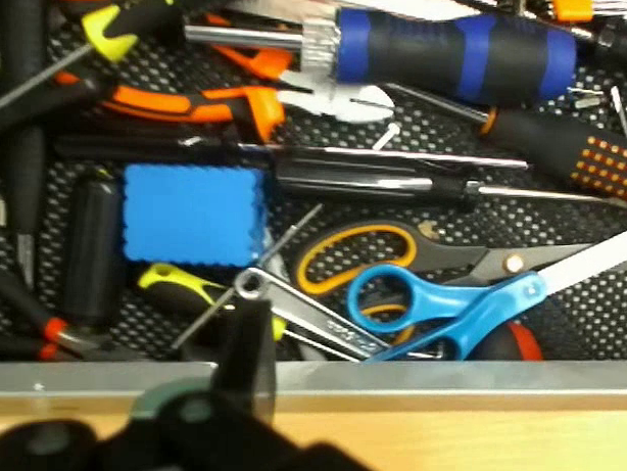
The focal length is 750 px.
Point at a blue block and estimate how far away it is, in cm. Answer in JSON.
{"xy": [194, 205], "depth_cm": 38.9}
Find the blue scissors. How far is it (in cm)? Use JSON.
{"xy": [480, 308], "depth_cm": 42.3}
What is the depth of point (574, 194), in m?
0.428
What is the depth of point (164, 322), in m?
0.419
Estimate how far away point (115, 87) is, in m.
0.380
